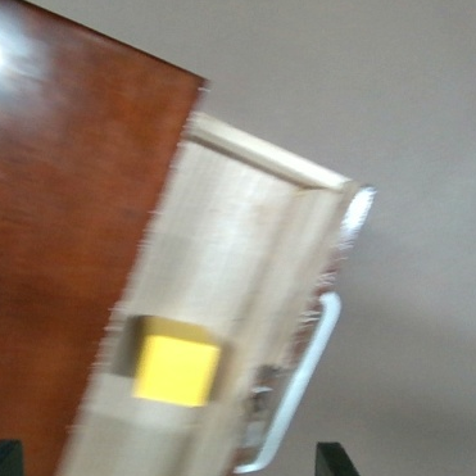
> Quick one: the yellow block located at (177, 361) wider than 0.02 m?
Yes
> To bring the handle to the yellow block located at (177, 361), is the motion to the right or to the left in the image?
left
